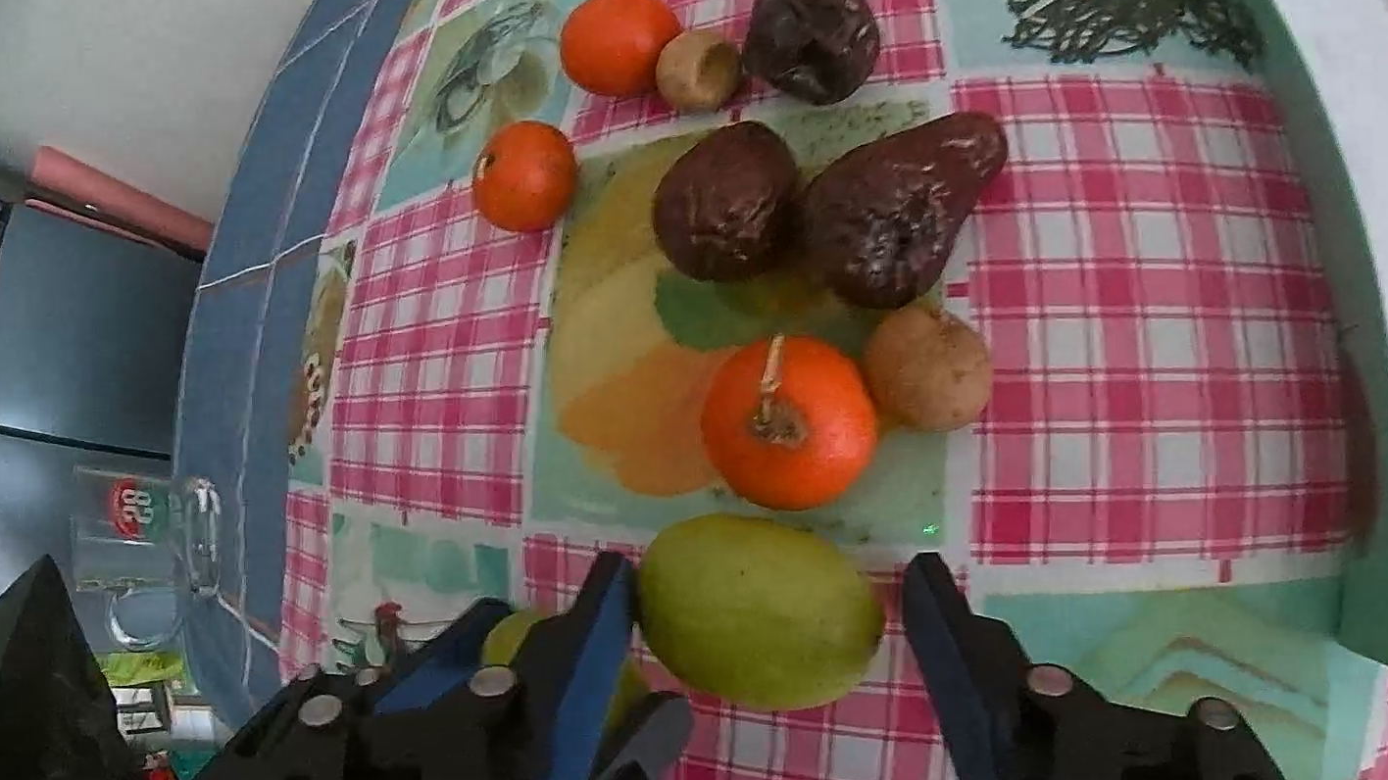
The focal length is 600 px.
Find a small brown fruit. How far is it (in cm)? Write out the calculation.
Pixel: (926, 364)
Opposite edges: (871, 336), (986, 402)
Size in pixels = √((986 − 871)² + (402 − 336)²) = 133 px
Real size ≈ 2.6 cm
Depth = focal length × real size ÷ size in pixels = 600 × 2.6 ÷ 133 = 11.7 cm
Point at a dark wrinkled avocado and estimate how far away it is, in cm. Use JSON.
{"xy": [883, 214], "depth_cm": 11.2}
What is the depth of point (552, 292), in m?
0.17
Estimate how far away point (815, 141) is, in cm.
15.2
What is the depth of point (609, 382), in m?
0.16
